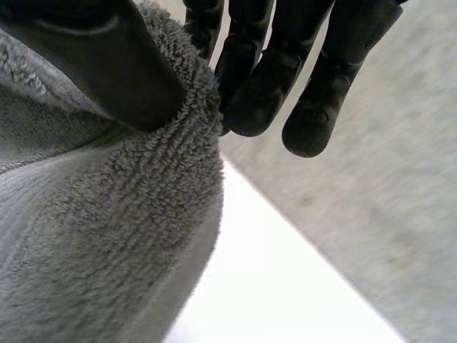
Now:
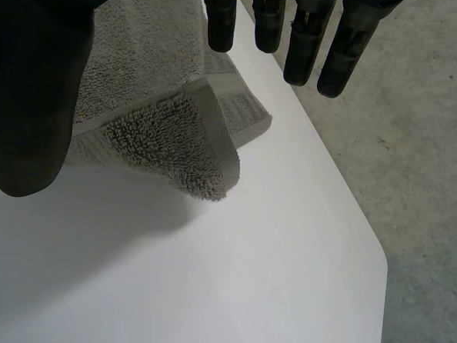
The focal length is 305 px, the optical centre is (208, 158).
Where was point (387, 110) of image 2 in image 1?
[384, 228]
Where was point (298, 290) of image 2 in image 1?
out of view
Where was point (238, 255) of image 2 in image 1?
out of view
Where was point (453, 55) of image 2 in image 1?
[424, 169]
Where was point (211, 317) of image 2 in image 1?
out of view
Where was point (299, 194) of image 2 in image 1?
out of view
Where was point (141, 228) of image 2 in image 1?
out of view
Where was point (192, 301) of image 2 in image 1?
out of view
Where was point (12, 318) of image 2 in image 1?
out of view
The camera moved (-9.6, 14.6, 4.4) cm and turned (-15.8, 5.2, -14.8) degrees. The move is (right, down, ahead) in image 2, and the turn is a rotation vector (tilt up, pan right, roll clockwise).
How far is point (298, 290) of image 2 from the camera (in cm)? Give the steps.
Match in image 1: out of view, so can't triangulate
Depth ≈ 32.6 cm
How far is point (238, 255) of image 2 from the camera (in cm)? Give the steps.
Match in image 1: out of view, so can't triangulate
Depth ≈ 27.7 cm
